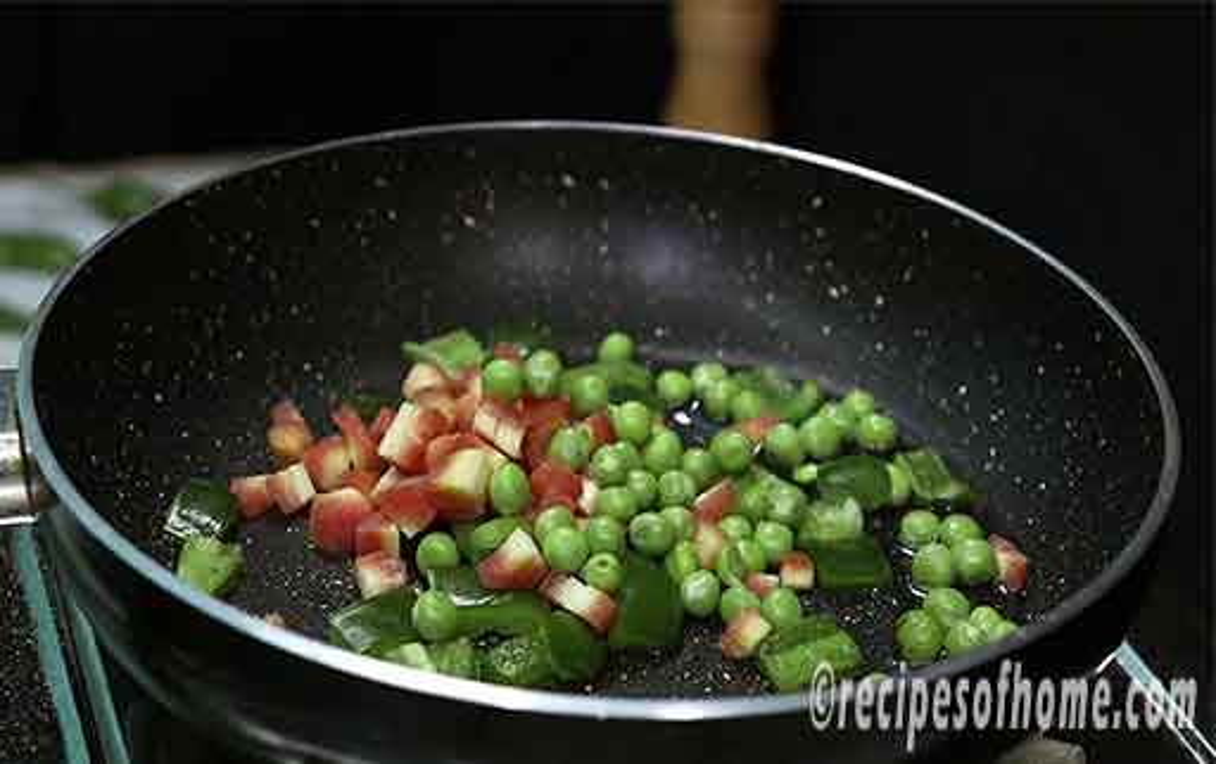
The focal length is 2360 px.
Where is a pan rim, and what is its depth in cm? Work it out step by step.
Pixel: (568, 698)
Opposite edges: (46, 470), (1176, 461)
Span in pixels = sqrt((1176 - 46)^2 + (470 - 461)^2) = 1130 px
Real span: about 21.8 cm
Distance from the camera = focal length * real span / span in pixels = 2360 * 21.8 / 1130 = 45.5 cm
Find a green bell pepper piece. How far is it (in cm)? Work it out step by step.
Pixel: (808, 660)
Opposite edges: (761, 670), (860, 648)
Span in pixels = sqrt((860 - 761)^2 + (670 - 648)^2) = 101 px
Real span: about 2.4 cm
Distance from the camera = focal length * real span / span in pixels = 2360 * 2.4 / 101 = 56.1 cm
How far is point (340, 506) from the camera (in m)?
0.598
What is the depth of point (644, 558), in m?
0.611
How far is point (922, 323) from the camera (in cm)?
66.5
